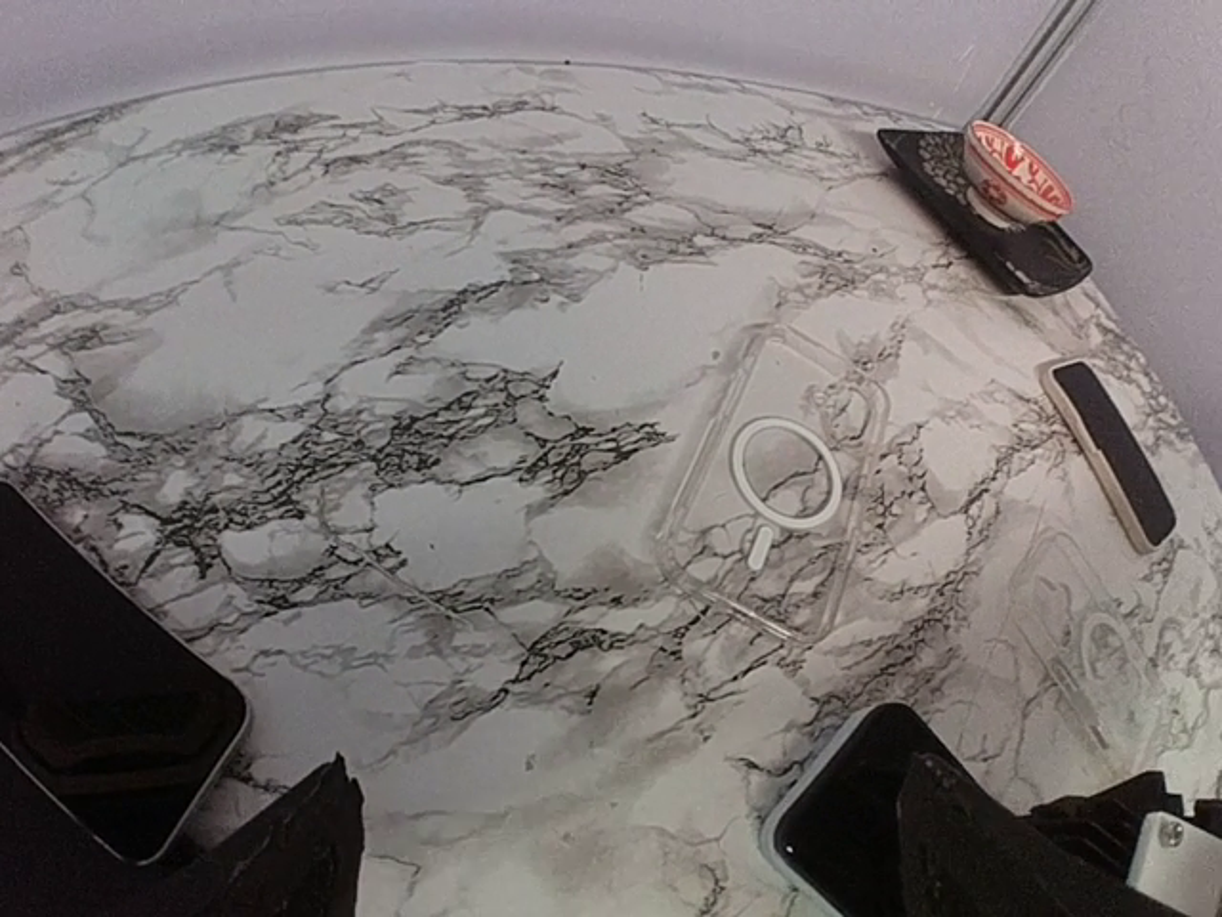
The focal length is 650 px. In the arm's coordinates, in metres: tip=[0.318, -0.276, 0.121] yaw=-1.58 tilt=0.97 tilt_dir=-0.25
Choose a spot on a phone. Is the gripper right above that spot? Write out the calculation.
Phone: at (1135, 491)
Spot straight below the gripper: (514, 800)
Error right in the picture ≈ 0.403 m
Error up in the picture ≈ 0.156 m
Picture right, in the arm's axes = (cos(yaw), sin(yaw)) = (cos(-1.58), sin(-1.58)) = (-0.009, -1.000)
Picture up, in the arm's axes = (-sin(yaw), cos(yaw)) = (1.000, -0.009)
Move = error right × picture right + error up × picture up = 0.403 × (-0.009, -1.000) + 0.156 × (1.000, -0.009) = (0.152, -0.404) m
Goal = tip + move = (0.318, -0.276) + (0.152, -0.404) = (0.470, -0.680) m
Length of the move = √(0.152² + (-0.404)²) = 0.432 m
Lined up (within 0.02 m)? 0.432 ≥ 0.02, so no
